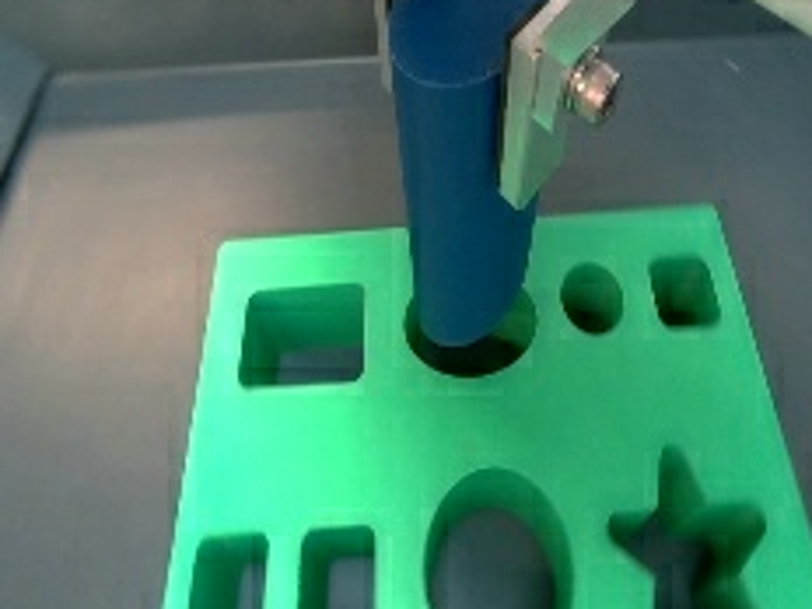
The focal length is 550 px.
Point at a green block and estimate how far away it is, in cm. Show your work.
Position in the image: (323, 449)
Edges: (190, 441), (782, 441)
Size in the image = 782 - 190 = 592 px
True size ≈ 23.0 cm
Distance = focal length × true size / size in the image = 550 × 23.0 / 592 = 21.4 cm
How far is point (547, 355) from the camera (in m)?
0.225
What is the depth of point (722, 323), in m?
0.228
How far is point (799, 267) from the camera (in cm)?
29.4
